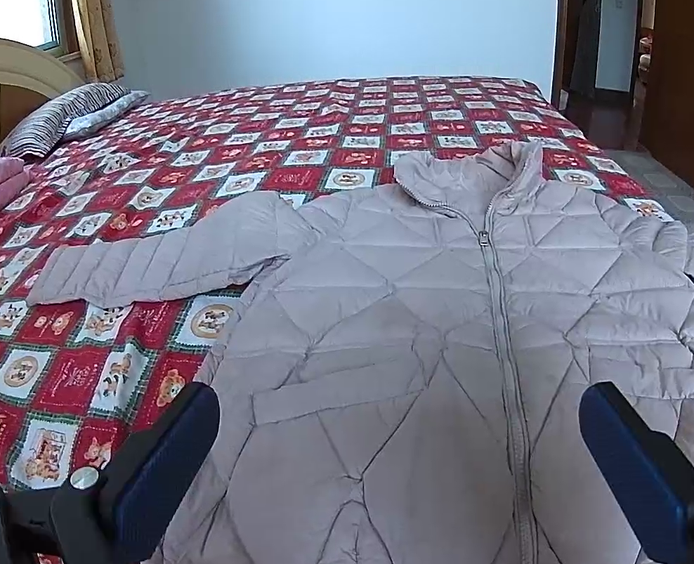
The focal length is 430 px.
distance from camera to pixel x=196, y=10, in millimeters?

1954 mm

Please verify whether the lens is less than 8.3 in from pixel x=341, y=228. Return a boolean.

False

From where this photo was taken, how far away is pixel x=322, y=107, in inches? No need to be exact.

44 in

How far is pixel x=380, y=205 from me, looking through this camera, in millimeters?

562 mm

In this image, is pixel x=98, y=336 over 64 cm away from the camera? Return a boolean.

False

